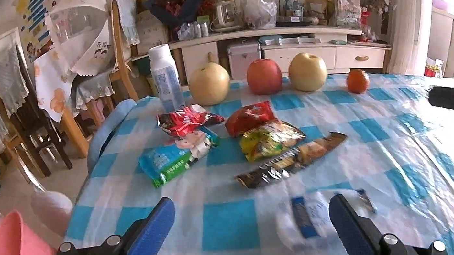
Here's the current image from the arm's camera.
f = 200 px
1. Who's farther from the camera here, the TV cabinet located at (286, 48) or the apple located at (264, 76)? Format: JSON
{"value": "TV cabinet"}
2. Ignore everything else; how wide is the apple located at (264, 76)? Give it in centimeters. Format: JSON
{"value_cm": 7.0}
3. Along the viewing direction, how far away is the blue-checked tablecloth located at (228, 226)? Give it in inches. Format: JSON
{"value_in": 7.2}
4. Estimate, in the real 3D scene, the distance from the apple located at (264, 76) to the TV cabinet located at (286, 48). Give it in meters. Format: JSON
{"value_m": 1.062}
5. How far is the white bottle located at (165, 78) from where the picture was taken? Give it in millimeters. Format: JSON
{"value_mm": 322}
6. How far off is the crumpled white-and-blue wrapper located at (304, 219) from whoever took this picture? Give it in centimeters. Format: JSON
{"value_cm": 15.9}
